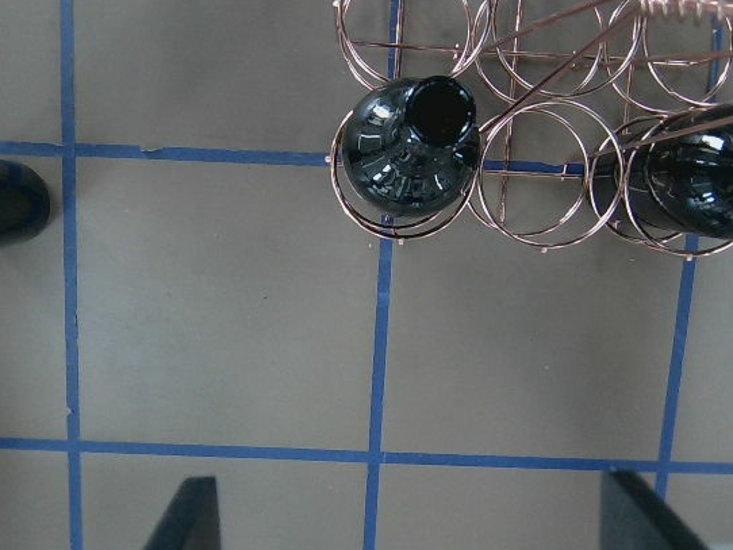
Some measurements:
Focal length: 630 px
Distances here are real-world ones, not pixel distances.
Operator: What's the spatial distance between pixel (432, 318) and pixel (122, 333)?
Robot: 24.5 cm.
Operator: Estimate how far from the lens pixel (122, 333) is.
Robot: 49.5 cm.
Operator: Distance of pixel (260, 245) relative to pixel (598, 142)?
Robot: 26.9 cm.
Operator: So how far away from us is pixel (513, 475) in this picture?
Robot: 52.0 cm.
Operator: How far from the camera would you say pixel (432, 318) is?
Robot: 49.5 cm.
Operator: How much distance separates the camera from pixel (571, 188)?
Robot: 47.6 cm.
Operator: I want to know how far pixel (321, 42) is from the camera.
Robot: 45.6 cm.
